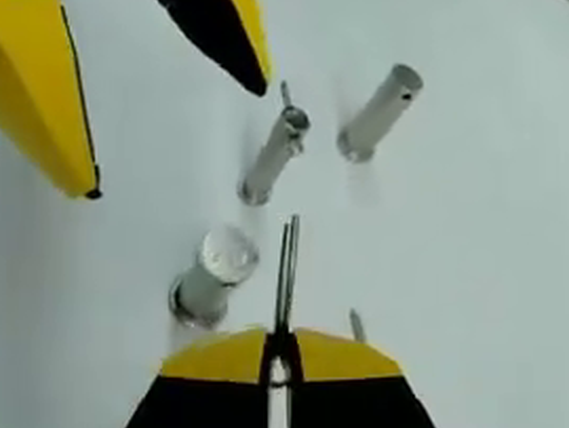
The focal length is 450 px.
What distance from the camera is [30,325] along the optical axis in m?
0.165

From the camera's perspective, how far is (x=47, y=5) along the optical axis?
0.071m

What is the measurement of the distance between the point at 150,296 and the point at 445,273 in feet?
0.544

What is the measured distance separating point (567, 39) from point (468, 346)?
20.67 inches

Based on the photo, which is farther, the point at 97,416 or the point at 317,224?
the point at 317,224

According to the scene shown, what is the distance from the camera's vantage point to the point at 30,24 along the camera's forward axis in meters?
0.069

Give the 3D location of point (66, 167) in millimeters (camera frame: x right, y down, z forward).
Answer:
(-43, -8, 80)

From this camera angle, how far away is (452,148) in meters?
0.304

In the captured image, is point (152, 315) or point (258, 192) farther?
point (258, 192)

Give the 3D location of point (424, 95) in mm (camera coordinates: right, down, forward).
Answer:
(109, -87, 322)

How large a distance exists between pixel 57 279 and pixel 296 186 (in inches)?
5.22

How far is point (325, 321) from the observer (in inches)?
8.43

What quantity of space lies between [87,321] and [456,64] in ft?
1.145

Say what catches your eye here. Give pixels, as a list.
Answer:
- thin cotter pin (283,262)

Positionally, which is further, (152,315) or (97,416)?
(152,315)

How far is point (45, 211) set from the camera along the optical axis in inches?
7.38

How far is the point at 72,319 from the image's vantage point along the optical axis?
173mm

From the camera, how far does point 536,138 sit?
1.164ft
